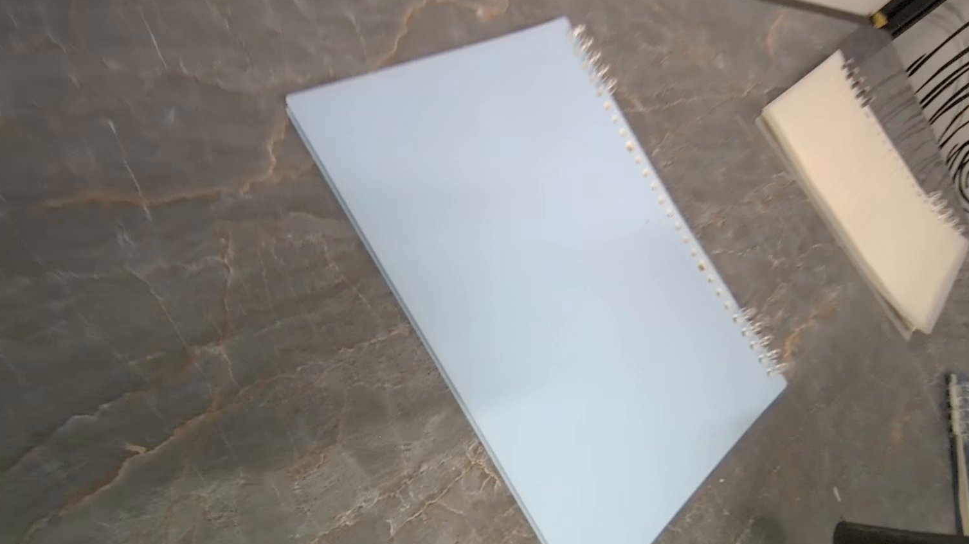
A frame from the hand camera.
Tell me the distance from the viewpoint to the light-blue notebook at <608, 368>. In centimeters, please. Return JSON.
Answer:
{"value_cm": 23.6}
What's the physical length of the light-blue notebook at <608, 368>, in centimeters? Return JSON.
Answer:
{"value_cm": 26.8}
